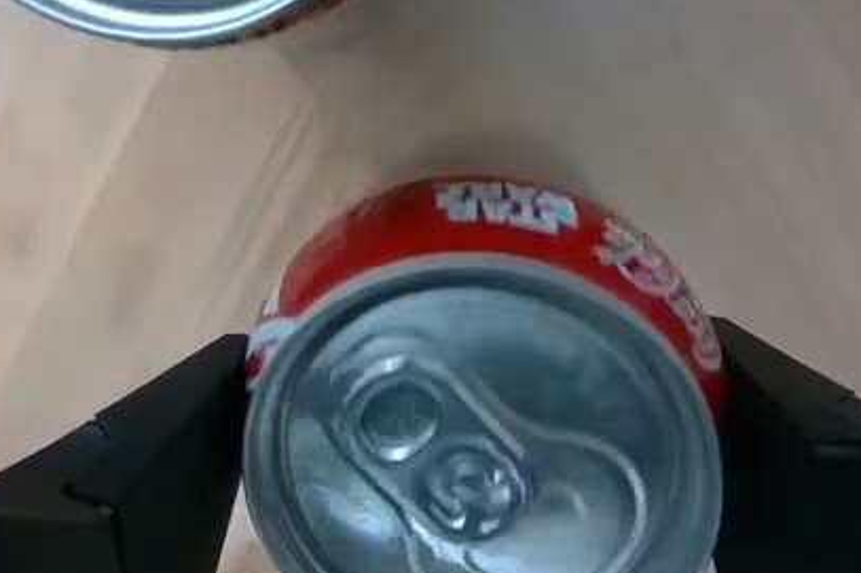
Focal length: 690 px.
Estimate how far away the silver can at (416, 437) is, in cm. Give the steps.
True size ≈ 5.4 cm
Edges: (246, 437), (716, 437)
Apparent size = 716 - 246 = 470 px
Distance = focal length · true size / apparent size = 690 · 5.4 / 470 = 7.9 cm
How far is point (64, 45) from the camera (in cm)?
23.7
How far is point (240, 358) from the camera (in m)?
0.09
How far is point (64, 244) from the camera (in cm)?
25.8
